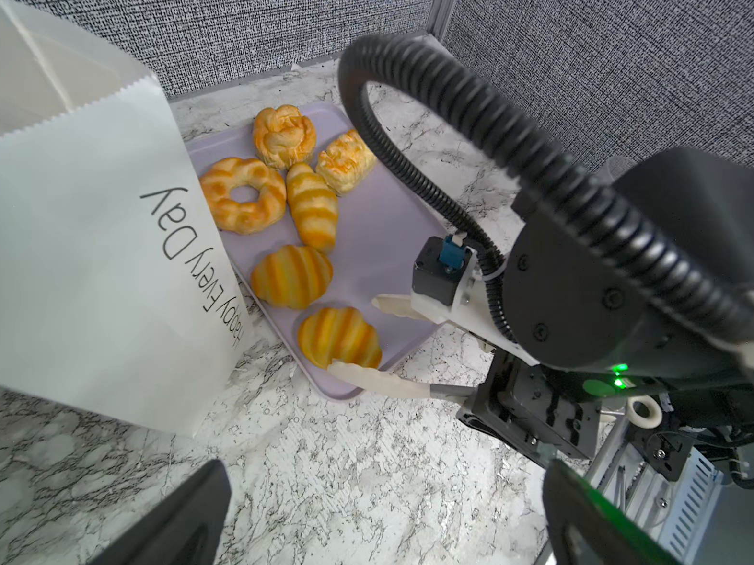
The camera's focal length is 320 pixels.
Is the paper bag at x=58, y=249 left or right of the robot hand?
left
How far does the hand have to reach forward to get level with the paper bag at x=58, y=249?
47 mm
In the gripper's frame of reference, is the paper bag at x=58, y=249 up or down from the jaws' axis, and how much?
50 mm up
